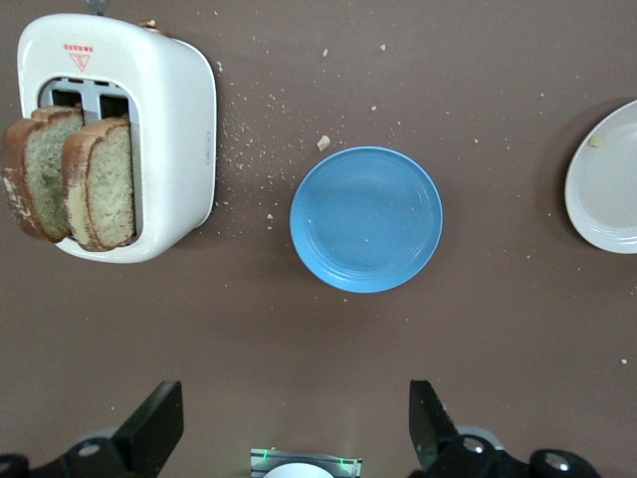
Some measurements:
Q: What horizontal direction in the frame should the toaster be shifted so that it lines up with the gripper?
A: right
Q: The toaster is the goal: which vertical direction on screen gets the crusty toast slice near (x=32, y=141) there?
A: up
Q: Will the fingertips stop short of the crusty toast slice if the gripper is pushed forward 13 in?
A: no
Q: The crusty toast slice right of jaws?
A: no
